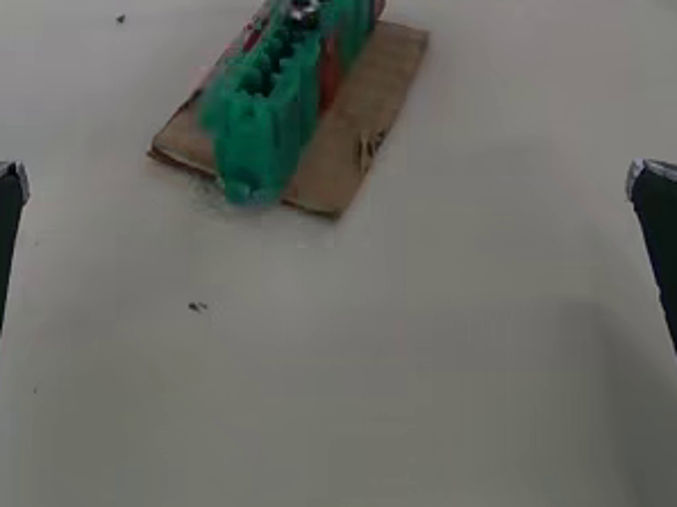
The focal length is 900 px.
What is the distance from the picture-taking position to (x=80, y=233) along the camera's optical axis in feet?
0.369

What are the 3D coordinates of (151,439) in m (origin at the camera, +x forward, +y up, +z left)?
(0.096, -0.019, 0.020)

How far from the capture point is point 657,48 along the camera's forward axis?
0.143 metres

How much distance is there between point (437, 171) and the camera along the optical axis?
0.124 m

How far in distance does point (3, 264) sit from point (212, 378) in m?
0.026

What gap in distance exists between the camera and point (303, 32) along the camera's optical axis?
0.380ft

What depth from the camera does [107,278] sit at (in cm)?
10.9

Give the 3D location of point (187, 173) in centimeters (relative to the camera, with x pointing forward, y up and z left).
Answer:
(12.0, 1.1, 2.1)

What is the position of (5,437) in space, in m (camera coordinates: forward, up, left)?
(0.094, -0.019, 0.035)

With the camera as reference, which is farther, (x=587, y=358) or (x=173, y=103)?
(x=173, y=103)

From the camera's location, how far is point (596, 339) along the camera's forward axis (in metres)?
0.107

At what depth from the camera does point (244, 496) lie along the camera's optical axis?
0.305ft

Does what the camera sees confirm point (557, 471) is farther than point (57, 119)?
No

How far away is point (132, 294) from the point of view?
0.353 feet

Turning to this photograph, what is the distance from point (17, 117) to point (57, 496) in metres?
0.058

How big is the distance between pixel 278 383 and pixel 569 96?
0.213 feet

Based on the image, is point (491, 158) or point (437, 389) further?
point (491, 158)

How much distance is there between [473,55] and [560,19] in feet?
0.059

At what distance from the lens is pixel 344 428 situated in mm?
99

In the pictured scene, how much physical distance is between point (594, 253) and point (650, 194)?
1.8 cm

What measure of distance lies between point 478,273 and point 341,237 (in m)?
0.017
